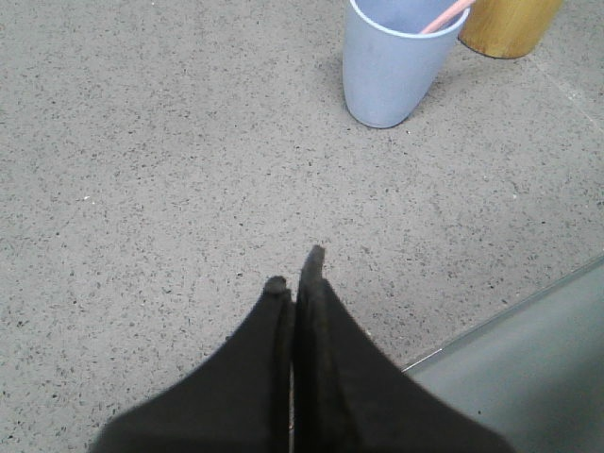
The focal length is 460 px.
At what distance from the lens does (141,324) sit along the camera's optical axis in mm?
293

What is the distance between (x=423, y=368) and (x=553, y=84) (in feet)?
0.918

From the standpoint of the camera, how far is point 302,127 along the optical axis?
37.4 cm

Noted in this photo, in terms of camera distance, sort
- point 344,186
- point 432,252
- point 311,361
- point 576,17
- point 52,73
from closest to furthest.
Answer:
1. point 311,361
2. point 432,252
3. point 344,186
4. point 52,73
5. point 576,17

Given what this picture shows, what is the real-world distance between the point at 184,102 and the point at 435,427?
0.361 m

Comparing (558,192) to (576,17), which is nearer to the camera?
(558,192)

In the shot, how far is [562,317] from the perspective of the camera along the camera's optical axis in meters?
0.307

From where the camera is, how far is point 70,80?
15.29 inches

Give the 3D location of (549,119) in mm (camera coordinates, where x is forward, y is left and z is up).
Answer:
(388, -205, 72)

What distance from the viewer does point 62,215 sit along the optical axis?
328mm

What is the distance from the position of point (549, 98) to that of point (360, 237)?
217 millimetres

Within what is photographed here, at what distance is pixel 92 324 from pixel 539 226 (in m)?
0.313

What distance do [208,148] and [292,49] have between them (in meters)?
0.128

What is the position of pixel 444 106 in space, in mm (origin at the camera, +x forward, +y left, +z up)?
(391, -119, 84)

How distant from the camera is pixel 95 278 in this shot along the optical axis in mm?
306

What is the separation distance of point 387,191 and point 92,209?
215mm

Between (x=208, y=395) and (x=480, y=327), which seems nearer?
(x=208, y=395)

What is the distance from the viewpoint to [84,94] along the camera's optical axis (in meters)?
0.382

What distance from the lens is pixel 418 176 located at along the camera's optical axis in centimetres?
35.6

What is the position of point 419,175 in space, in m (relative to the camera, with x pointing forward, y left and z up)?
(0.357, -0.090, 0.023)

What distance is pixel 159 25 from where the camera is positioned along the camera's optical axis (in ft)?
1.395

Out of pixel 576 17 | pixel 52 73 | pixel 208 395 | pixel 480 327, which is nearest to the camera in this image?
pixel 208 395

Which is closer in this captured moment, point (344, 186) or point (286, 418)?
point (286, 418)
